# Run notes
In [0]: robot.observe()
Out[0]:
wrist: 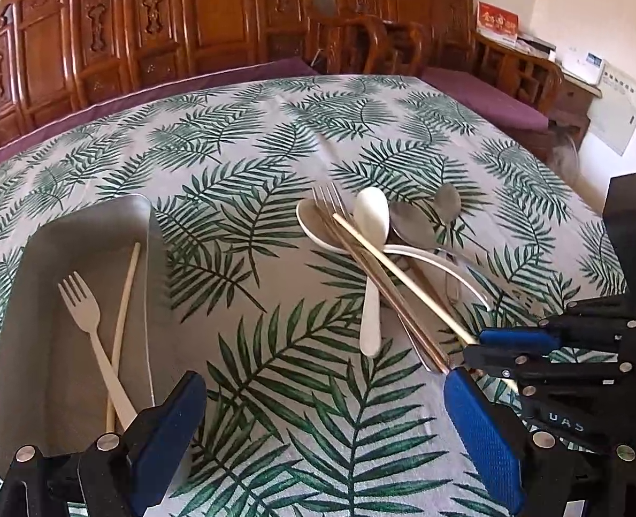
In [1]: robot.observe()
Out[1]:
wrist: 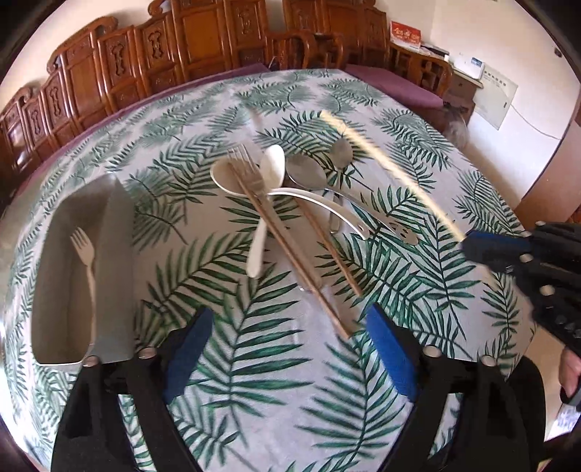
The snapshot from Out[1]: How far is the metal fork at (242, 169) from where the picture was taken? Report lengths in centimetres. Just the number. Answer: 22.6
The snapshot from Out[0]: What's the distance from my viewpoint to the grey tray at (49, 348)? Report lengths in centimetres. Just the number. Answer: 18.4
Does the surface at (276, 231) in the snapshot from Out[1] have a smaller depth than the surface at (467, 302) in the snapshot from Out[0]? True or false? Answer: true
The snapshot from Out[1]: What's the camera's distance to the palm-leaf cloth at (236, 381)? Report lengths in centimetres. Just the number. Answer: 13.8
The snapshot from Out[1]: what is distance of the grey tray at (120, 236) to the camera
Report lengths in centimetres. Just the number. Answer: 17.3
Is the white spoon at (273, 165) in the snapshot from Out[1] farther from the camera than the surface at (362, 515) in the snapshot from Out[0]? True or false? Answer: true
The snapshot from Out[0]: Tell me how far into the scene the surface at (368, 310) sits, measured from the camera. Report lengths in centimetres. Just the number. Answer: 21.8
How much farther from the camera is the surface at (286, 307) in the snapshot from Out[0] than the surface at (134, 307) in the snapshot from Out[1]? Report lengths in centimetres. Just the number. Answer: 6.4
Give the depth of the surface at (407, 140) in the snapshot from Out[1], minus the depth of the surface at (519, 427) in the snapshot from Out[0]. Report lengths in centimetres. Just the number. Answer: 23.4
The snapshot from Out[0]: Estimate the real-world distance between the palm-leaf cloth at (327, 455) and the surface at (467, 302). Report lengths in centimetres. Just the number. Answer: 15.5
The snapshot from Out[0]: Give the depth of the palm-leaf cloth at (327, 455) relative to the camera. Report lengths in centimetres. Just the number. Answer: 15.8
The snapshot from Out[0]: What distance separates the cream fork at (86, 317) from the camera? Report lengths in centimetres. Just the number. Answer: 20.2
